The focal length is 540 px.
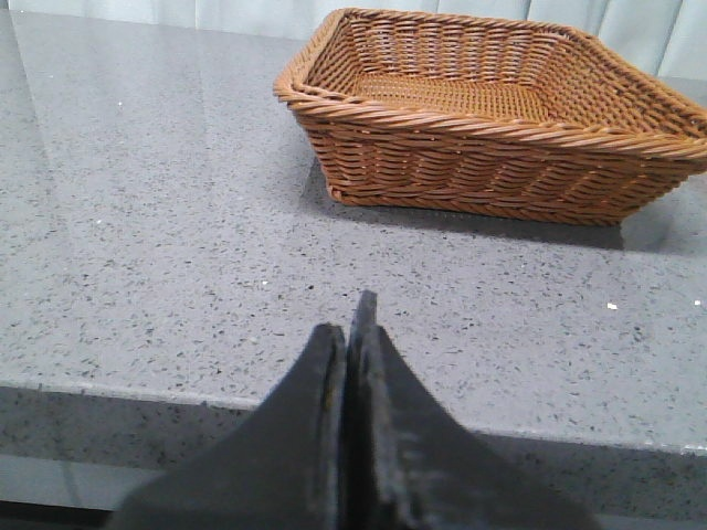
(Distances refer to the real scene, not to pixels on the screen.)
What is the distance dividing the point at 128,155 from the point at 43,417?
20.8 centimetres

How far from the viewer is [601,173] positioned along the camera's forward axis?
0.274 m

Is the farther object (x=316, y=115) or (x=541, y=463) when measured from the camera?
(x=316, y=115)

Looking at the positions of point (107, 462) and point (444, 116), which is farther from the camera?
point (444, 116)

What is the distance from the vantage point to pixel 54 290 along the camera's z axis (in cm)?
22.7

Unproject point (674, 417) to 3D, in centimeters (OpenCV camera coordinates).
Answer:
(11.3, 6.3, 19.4)

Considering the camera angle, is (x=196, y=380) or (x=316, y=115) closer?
(x=196, y=380)

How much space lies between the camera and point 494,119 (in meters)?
0.259

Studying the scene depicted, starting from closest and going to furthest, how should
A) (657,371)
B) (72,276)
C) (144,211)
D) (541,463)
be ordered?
(541,463)
(657,371)
(72,276)
(144,211)

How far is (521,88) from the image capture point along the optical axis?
0.543m

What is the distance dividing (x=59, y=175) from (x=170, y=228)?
95 mm

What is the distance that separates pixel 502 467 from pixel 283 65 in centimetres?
58.8

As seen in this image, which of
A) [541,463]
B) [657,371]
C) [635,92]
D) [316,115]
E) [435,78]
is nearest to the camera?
[541,463]

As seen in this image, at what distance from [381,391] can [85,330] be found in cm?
16.2

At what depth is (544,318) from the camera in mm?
238

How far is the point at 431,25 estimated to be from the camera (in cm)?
54.0

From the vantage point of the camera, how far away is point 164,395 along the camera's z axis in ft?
0.602

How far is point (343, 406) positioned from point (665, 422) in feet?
0.482

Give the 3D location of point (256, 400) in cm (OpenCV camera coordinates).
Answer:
(-3.3, 5.4, 18.4)

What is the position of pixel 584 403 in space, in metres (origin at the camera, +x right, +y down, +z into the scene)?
(0.083, 0.059, 0.196)

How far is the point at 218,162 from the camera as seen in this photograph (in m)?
0.354

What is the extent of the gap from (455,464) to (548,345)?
171 mm

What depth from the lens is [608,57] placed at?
436 mm
